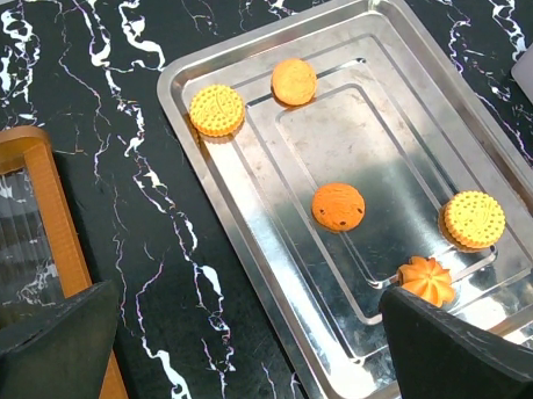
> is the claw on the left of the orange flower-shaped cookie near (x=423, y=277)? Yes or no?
Yes.
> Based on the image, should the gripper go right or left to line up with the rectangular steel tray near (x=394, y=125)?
Right.
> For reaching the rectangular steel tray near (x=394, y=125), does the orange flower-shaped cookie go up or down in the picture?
Up.
